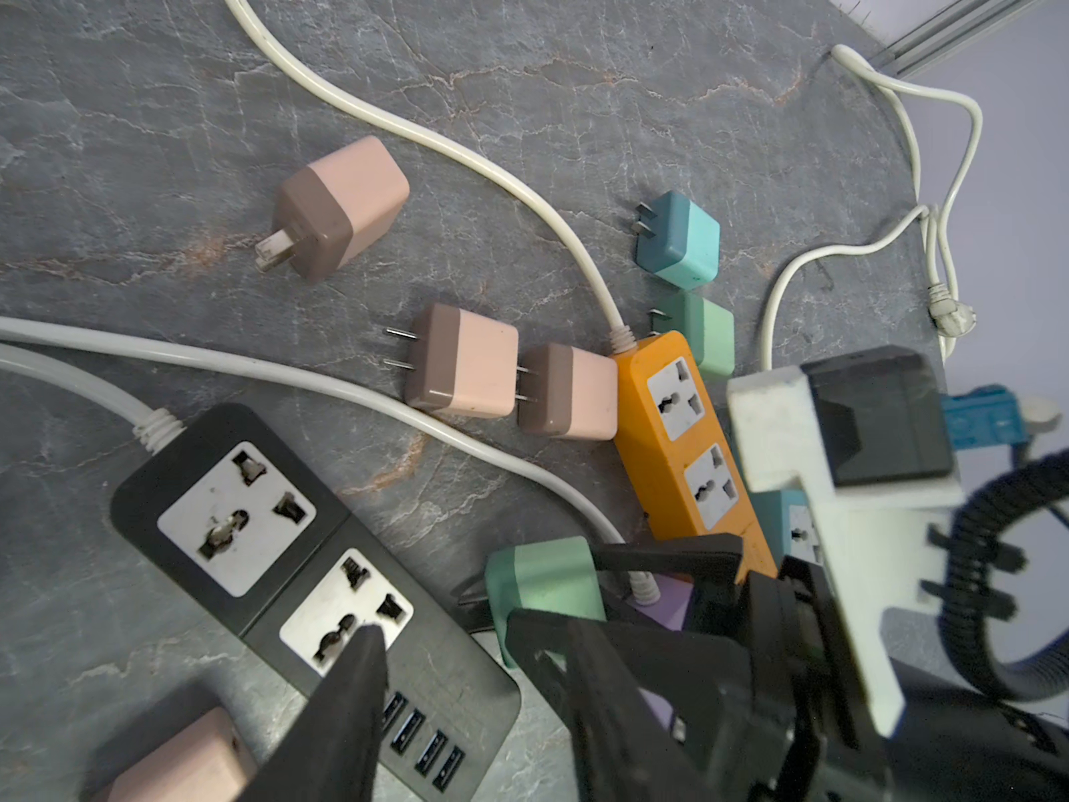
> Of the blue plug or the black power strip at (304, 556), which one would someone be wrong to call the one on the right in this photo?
the black power strip
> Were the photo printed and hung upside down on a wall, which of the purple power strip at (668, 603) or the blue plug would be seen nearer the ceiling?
the purple power strip
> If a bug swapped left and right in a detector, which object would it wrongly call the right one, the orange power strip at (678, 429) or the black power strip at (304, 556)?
the black power strip
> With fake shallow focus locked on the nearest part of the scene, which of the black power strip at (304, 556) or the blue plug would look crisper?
the black power strip
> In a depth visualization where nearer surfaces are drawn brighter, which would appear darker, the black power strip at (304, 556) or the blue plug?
the blue plug
